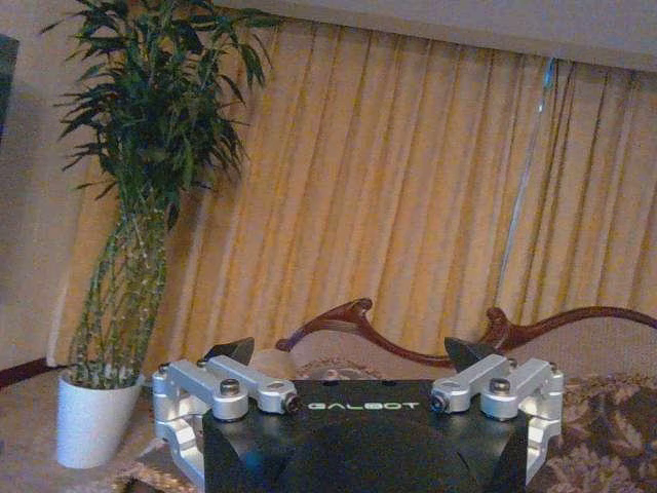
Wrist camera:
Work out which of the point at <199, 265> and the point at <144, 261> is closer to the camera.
The point at <144, 261>
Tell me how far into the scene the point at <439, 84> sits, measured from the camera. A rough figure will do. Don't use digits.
Two hundred twenty-five centimetres
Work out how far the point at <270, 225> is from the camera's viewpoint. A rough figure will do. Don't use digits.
Two hundred thirty-four centimetres
